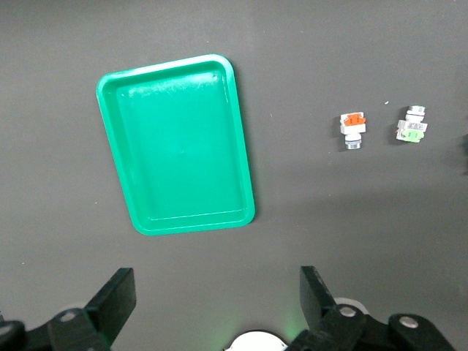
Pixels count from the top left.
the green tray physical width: 0.260 meters
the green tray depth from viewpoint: 0.553 meters
